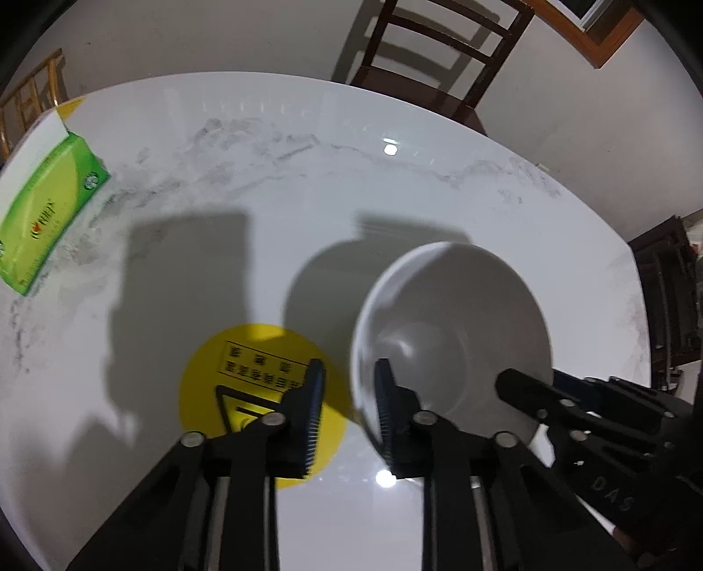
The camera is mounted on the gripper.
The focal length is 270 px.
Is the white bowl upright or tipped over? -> tilted on its side
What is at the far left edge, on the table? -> a green tissue pack
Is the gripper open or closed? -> open
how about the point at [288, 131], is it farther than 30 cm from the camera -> No.
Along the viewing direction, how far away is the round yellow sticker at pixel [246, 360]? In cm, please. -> It's roughly 14.2 cm from the lens.
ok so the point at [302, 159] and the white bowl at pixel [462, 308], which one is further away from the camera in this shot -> Probably the point at [302, 159].
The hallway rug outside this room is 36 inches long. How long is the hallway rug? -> 36 inches
